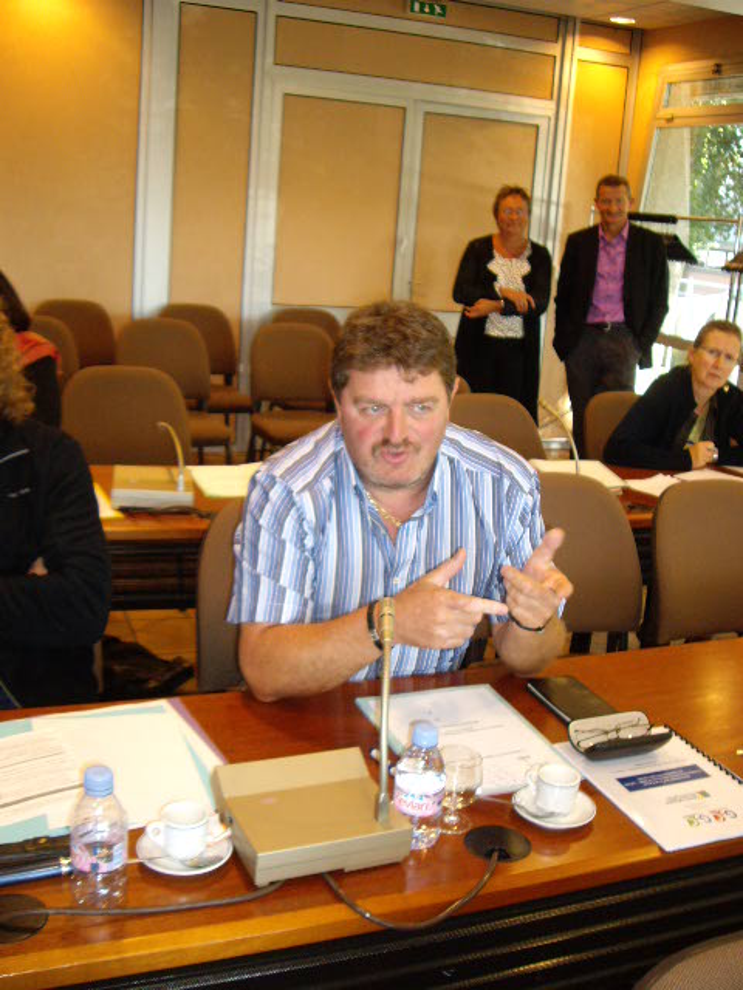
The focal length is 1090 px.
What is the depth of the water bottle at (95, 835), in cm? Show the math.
Opposite edges: (97, 764), (97, 907)
Real span ~ 15.7 cm
Span in pixels = 907 - 764 = 143 px
Distance = focal length * real span / span in pixels = 1090 * 15.7 / 143 = 119.7 cm
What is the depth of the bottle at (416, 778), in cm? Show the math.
Opposite edges: (419, 720), (419, 850)
Real span ~ 15.4 cm
Span in pixels = 850 - 720 = 130 px
Distance = focal length * real span / span in pixels = 1090 * 15.4 / 130 = 129.1 cm
